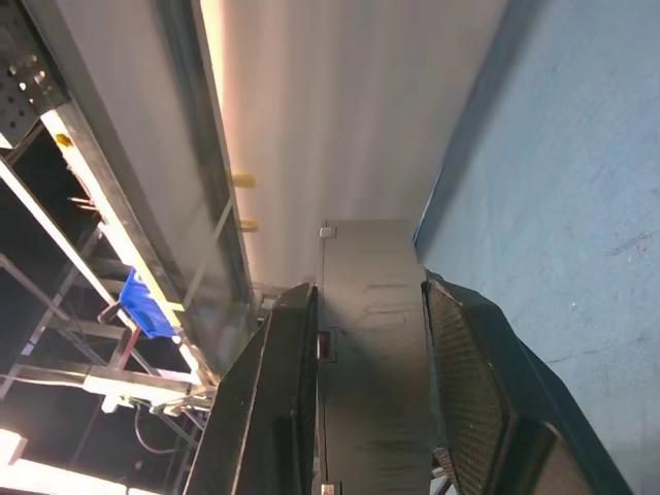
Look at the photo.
**how much farther is the spot at pixel (479, 72) compared to the spot at pixel (497, 293)**
25.7 cm.

**Let me check the distance from the spot at pixel (474, 257) to the spot at pixel (330, 172).**
43.8 cm.

**What is the depth separation between the spot at pixel (483, 189) and the spot at pixel (222, 157), the farther of the two?**
27.4 cm.

**Say which is nearer to the lens: the spot at pixel (474, 257) or the spot at pixel (330, 172).**
The spot at pixel (474, 257).

**The spot at pixel (397, 419) is how far from the camera?**
8.3 cm.

